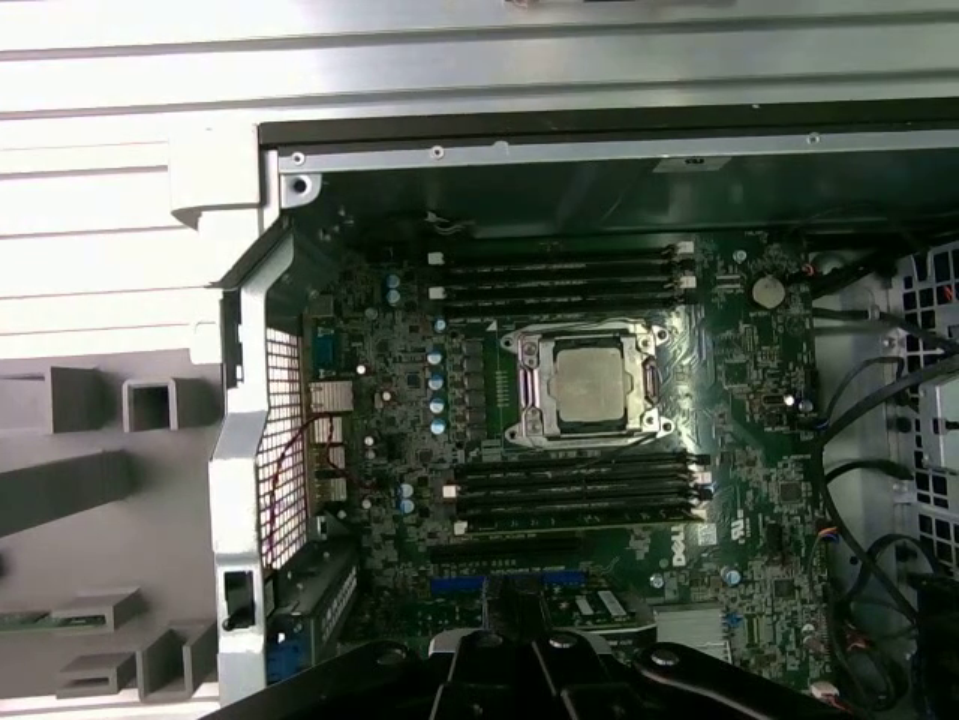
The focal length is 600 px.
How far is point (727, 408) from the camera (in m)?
0.363
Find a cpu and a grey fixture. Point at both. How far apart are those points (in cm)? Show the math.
Cpu: at (588, 378), depth ≈ 35.4 cm
Grey fixture: at (89, 480), depth ≈ 33.7 cm
Gap in the image plane ≈ 29.4 cm
Depth gap = 35.4 − 33.7 = 1.7 cm
Distance = √(gap in the image plane² + depth gap²) = √(29.4² + 1.7²) = 29.4 cm
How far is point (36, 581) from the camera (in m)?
0.363
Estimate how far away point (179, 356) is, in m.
0.370
